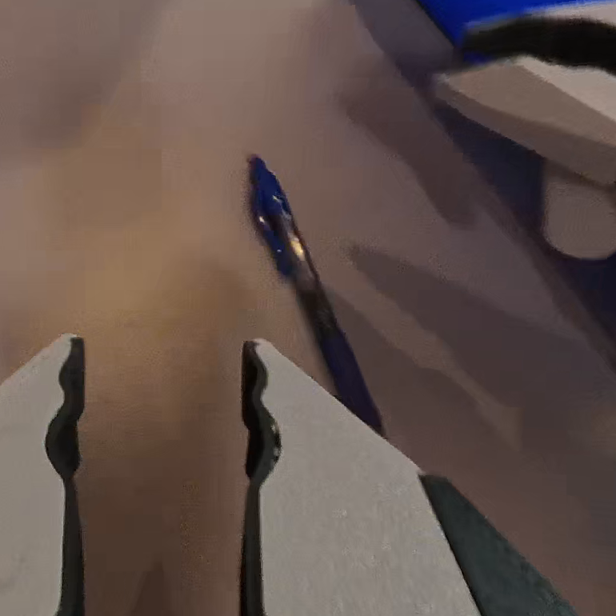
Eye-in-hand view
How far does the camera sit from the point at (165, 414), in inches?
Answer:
9.7 in
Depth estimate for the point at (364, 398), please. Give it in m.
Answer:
0.277 m
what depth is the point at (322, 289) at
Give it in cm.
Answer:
29.2 cm
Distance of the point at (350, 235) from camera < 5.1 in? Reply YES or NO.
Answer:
NO
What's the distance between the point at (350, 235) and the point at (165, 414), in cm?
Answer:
12.0 cm
